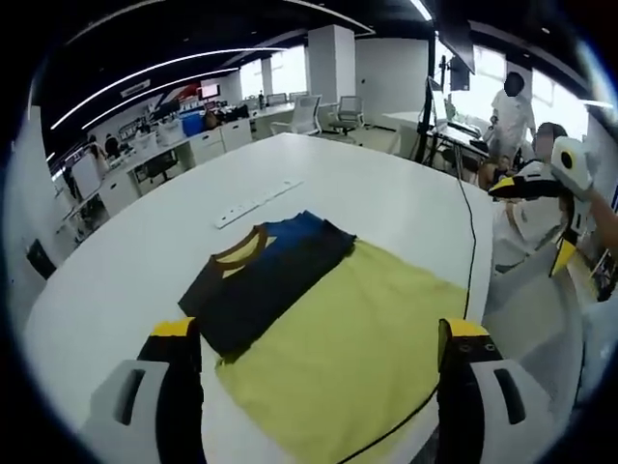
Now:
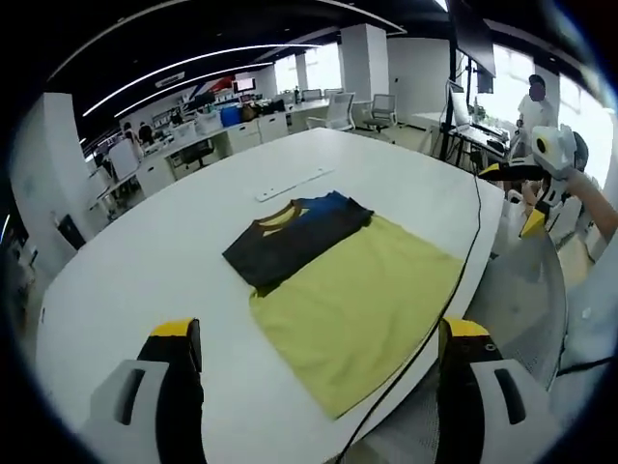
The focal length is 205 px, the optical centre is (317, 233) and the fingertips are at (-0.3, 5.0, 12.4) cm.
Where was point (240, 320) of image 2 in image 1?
[211, 392]
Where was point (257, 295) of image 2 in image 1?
[224, 362]
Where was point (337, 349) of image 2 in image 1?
[332, 424]
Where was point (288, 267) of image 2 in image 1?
[257, 321]
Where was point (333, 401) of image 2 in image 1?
out of view
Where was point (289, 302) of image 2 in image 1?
[265, 368]
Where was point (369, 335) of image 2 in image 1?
[368, 401]
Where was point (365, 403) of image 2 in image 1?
out of view
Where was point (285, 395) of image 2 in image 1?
out of view
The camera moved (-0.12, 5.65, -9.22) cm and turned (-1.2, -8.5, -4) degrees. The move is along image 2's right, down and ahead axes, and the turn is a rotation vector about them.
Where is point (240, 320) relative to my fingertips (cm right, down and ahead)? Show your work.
Same point in image 1: (211, 392)
Lens distortion: too large to triangulate
Depth by eye ≈ 30.7 cm
Right of the camera ≈ -13.0 cm
Down from the camera ≈ 14.7 cm
From the fingertips = (right, down, depth) − fingertips = (-13.0, 14.7, 30.7) − (-0.3, 5.0, 12.4) = (-12.7, 9.7, 18.3) cm
Between the fingers? no
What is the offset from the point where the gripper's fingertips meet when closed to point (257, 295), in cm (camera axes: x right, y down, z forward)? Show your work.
Same point in image 1: (224, 362)
Lens distortion: too large to triangulate
Depth by eye ≈ 33.7 cm
Right of the camera ≈ -10.6 cm
Down from the camera ≈ 10.8 cm
From the fingertips = (right, down, depth) − fingertips = (-10.6, 10.8, 33.7) − (-0.3, 5.0, 12.4) = (-10.3, 5.8, 21.3) cm
Between the fingers? no
